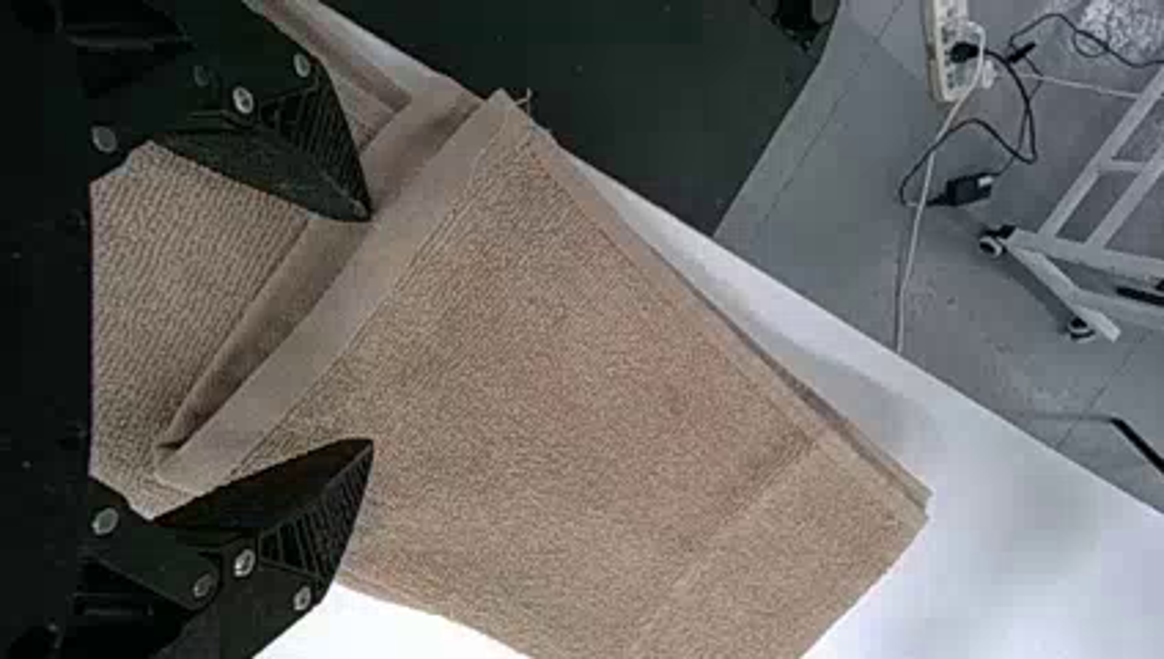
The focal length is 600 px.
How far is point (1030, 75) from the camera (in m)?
1.213
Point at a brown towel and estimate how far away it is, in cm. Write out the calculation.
Position in the image: (627, 506)
Edge pixels: (426, 608), (707, 310)
Span in the image = sqrt((707 - 426)**2 + (608 - 310)**2) = 410 px
Actual span ~ 16.3 cm
Depth = focal length * actual span / span in the image = 600 * 16.3 / 410 = 23.9 cm
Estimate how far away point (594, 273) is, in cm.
21.8
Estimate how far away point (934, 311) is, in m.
1.367
